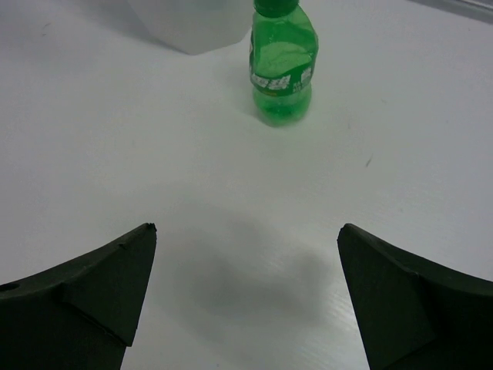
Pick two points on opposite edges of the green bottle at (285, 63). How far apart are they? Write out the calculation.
Real size ≈ 5.4 cm
Endpoints: (249, 63), (314, 63)
Size in the image = 314 - 249 = 65 px
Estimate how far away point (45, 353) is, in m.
0.07
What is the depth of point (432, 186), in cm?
29.8
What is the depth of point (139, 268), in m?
0.13
